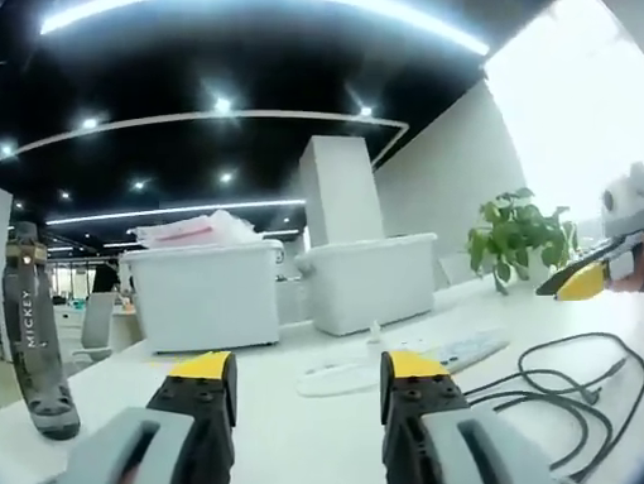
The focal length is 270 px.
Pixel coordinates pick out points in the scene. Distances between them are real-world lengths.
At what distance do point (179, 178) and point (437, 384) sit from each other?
15.132ft

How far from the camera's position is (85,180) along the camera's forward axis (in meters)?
3.019

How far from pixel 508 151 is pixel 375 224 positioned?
5.832 ft

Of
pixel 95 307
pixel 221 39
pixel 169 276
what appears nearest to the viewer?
pixel 169 276

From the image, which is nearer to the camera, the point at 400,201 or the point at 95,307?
the point at 95,307

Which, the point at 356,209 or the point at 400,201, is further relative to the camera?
the point at 400,201

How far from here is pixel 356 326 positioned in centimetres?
68.9

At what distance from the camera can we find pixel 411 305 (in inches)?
29.34

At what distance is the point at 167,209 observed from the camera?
457.0 centimetres

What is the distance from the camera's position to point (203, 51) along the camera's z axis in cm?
179.6

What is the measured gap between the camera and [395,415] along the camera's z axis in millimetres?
68

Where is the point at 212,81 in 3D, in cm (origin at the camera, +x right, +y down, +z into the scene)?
(-110.7, -162.5, 219.4)

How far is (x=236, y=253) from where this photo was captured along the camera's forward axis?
0.637m

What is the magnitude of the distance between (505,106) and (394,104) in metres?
1.420

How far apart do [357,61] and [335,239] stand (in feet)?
6.405

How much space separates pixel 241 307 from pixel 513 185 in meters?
2.707

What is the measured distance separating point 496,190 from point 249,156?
334.8 cm

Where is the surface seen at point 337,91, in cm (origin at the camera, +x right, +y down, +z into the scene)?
(19.4, -168.8, 266.8)

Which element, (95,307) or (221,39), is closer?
(95,307)

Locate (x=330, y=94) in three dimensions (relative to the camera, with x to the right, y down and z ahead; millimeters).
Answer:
(108, -1668, 2695)

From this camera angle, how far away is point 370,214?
3166mm

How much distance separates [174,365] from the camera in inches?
18.95

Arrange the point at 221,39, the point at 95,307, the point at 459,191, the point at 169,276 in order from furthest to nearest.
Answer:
the point at 459,191 > the point at 221,39 > the point at 95,307 > the point at 169,276
